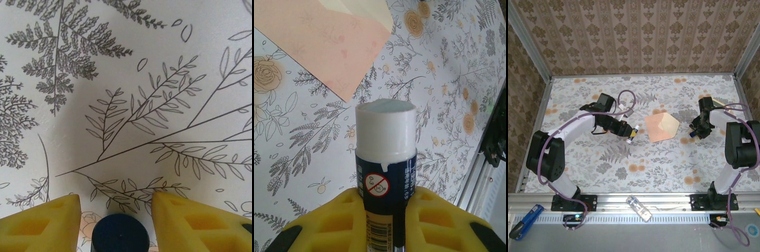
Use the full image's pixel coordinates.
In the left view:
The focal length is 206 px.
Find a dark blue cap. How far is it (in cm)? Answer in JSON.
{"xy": [120, 233], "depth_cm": 8.7}
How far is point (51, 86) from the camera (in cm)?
8.1
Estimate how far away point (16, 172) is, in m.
0.103
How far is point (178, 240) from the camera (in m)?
0.064
